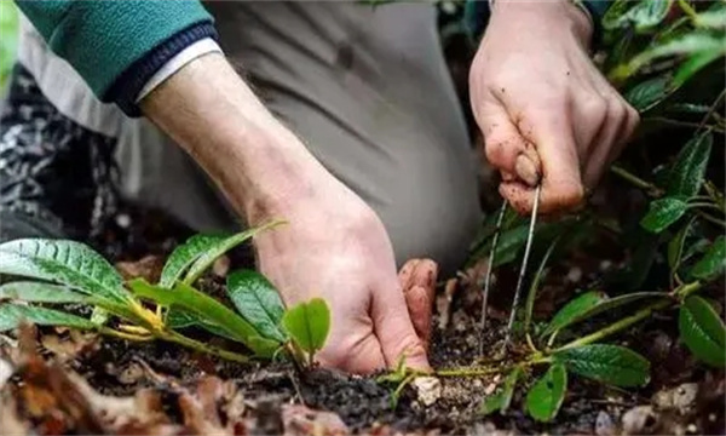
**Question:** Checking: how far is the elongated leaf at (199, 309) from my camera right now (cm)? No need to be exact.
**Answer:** approx. 132 cm

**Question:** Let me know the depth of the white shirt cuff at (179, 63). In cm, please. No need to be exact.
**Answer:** approx. 151 cm

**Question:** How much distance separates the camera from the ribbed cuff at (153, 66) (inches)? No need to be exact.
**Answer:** approx. 59 in

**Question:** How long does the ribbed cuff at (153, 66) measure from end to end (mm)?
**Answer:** approx. 91 mm

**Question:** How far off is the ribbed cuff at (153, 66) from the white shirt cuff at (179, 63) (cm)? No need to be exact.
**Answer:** approx. 2 cm

